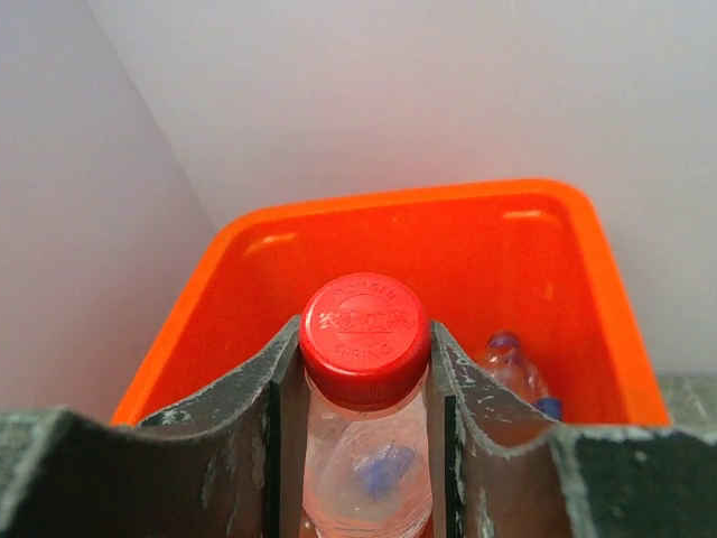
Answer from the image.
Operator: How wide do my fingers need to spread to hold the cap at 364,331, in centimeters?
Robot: 3.1 cm
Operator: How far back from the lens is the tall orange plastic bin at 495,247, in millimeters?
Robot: 403 mm
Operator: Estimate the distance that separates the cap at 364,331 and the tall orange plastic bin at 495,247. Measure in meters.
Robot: 0.305 m
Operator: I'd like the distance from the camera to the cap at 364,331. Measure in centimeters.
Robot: 11.5 cm
